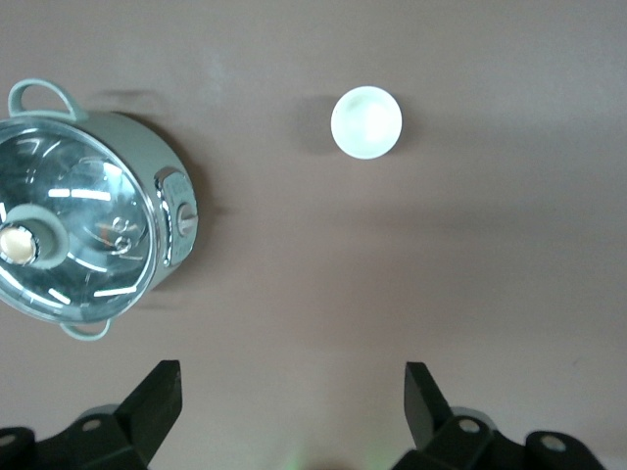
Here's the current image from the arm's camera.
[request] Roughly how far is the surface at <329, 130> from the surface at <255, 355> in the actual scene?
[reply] Around 0.376 m.
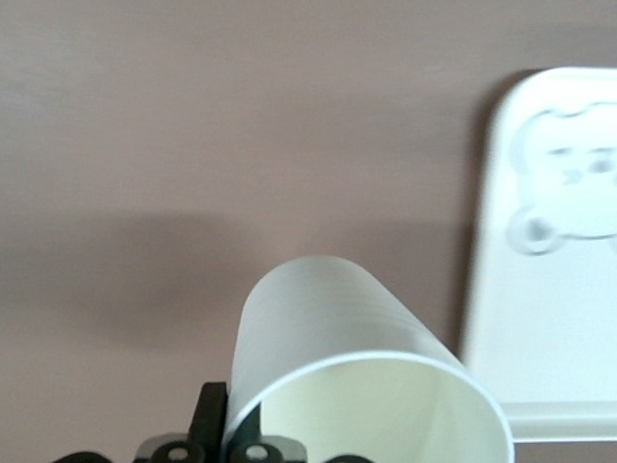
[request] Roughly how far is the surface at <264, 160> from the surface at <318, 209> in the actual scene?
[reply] Around 0.040 m.
